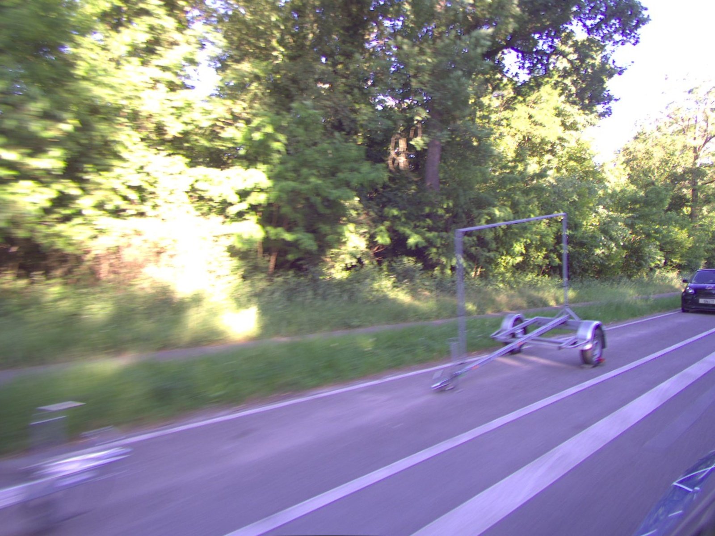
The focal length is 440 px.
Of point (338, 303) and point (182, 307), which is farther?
point (338, 303)

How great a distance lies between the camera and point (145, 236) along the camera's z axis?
1025 cm

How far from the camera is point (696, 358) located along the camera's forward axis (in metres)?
7.73

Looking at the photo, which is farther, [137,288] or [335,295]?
[335,295]

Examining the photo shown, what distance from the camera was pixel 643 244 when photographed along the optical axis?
105 ft

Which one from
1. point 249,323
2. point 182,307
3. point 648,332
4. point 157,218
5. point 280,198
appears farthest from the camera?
point 280,198

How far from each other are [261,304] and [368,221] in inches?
302

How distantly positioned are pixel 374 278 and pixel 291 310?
205 inches

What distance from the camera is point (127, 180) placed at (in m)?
10.0

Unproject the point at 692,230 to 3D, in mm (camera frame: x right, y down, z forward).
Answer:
(29147, -3159, 40779)

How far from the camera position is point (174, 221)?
35.6 ft

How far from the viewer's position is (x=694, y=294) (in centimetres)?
1607

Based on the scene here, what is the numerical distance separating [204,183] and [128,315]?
3.85 metres

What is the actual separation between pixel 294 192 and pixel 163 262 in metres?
4.08

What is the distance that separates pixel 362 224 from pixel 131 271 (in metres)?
8.71

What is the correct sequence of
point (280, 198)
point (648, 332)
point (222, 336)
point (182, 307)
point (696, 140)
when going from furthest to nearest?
1. point (696, 140)
2. point (280, 198)
3. point (648, 332)
4. point (182, 307)
5. point (222, 336)

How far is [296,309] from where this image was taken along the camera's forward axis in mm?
10349

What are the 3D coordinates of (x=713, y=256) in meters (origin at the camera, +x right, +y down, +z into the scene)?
(37.07, -1.19, 48.91)

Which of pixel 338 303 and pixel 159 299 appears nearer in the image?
pixel 159 299

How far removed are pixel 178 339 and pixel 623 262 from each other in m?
33.6

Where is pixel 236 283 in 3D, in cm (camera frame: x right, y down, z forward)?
(-314, 39, 1125)

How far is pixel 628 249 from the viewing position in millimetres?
32840

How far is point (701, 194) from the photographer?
153ft
